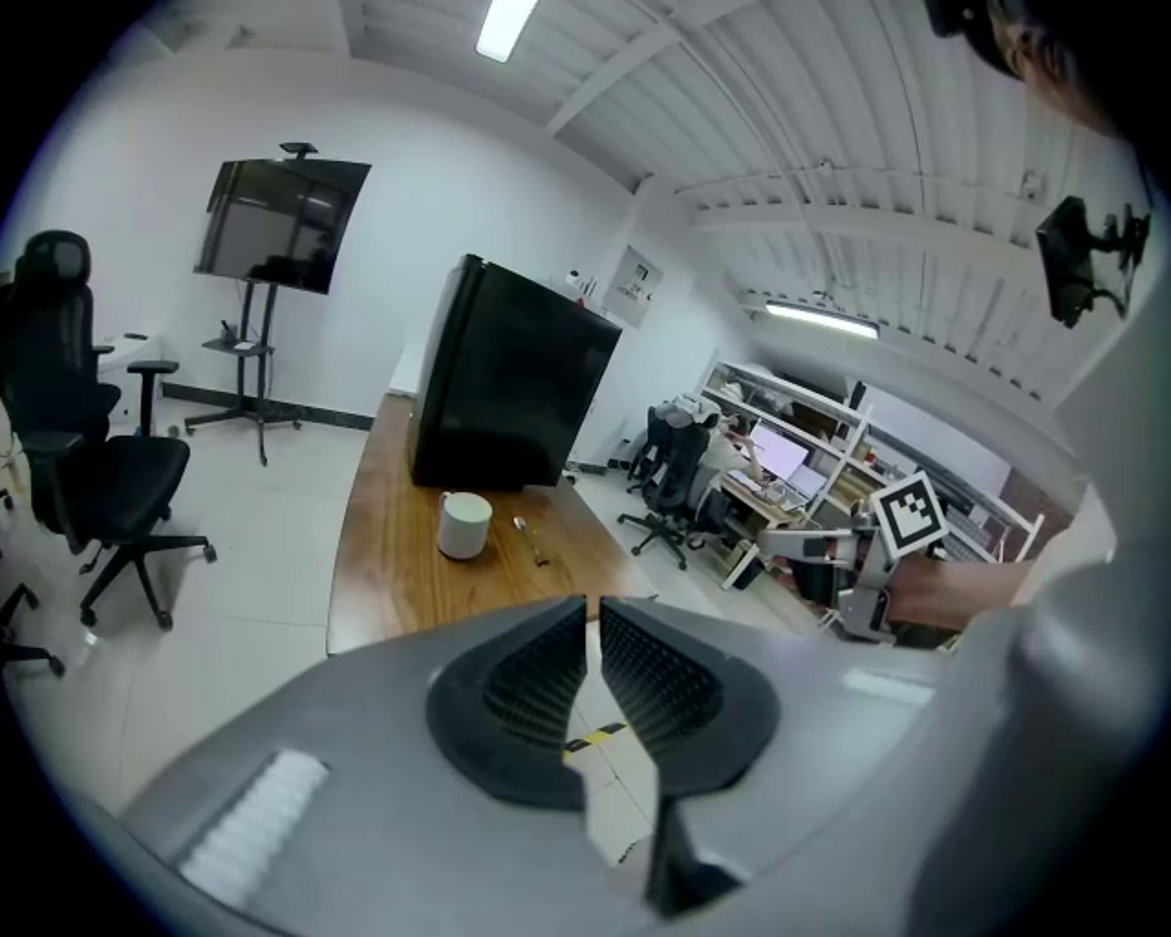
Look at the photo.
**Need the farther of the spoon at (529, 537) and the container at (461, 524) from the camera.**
The spoon is further away.

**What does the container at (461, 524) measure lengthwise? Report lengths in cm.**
It comes to about 11.7 centimeters.

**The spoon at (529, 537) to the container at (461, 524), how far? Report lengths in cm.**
I get 19.3 centimeters.

